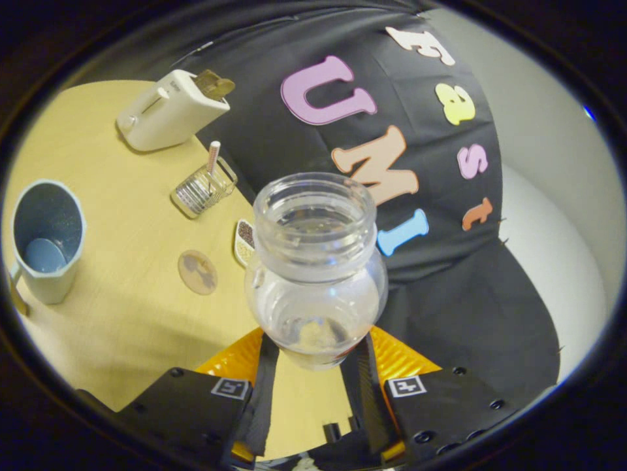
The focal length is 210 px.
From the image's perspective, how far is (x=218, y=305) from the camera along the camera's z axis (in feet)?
1.080

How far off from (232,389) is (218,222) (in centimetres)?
47.0

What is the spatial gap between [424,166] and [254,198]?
28.63 inches

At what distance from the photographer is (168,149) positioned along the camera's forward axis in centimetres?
39.5

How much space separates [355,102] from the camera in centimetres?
63.2

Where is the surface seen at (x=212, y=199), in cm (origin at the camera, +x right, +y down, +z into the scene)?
(-19.5, -8.2, 37.8)

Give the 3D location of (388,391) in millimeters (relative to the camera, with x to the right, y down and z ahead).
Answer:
(29, 69, 57)

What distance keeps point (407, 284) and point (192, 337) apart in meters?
1.193

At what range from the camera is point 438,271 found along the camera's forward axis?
44.38 inches

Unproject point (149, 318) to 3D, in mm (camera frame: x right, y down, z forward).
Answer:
(-213, 119, 194)

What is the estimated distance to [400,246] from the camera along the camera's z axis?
101.3 cm

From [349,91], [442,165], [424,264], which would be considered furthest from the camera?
[424,264]

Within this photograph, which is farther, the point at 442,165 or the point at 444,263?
the point at 444,263

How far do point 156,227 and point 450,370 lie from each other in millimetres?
403

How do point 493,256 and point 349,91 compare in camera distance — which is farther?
point 493,256

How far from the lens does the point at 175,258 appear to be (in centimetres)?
29.9

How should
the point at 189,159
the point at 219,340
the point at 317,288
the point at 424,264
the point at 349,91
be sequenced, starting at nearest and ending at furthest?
the point at 317,288 < the point at 219,340 < the point at 189,159 < the point at 349,91 < the point at 424,264

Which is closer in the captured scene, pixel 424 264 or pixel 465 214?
pixel 465 214

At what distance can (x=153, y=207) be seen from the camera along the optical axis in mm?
298

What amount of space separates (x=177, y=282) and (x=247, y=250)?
0.229 meters

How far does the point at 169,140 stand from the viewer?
339mm

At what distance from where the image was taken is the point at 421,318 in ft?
3.176

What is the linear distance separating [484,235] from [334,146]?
1099mm
